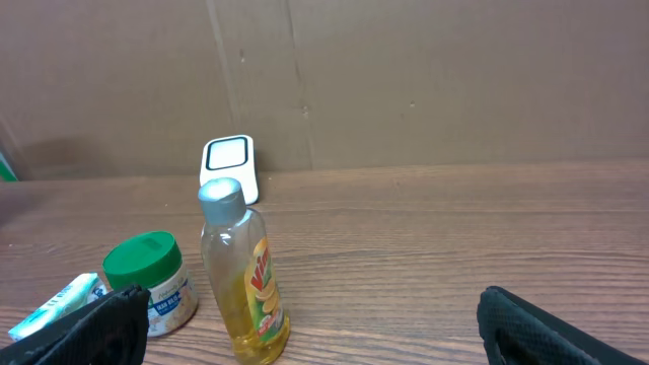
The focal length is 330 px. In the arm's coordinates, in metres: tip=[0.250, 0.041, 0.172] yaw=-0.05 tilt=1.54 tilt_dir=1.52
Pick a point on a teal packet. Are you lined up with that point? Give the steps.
Teal packet: pixel (84, 290)
Spot straight below the gripper: below the image
Offset right in the image ≈ -0.235 m
Offset up in the image ≈ 0.152 m
Image right, in the arm's axes = (cos(yaw), sin(yaw)) = (cos(-0.05), sin(-0.05)) = (0.999, -0.050)
Image up, in the arm's axes = (-sin(yaw), cos(yaw)) = (0.050, 0.999)
Move = offset right × image right + offset up × image up = -0.235 × (0.999, -0.050) + 0.152 × (0.050, 0.999) = (-0.227, 0.164) m
Goal = tip + move = (0.250, 0.041) + (-0.227, 0.164) = (0.023, 0.205) m
Distance to move = √((-0.227)² + 0.164²) = 0.280 m
Lined up (within 0.02 m)? 0.280 ≥ 0.02, so no
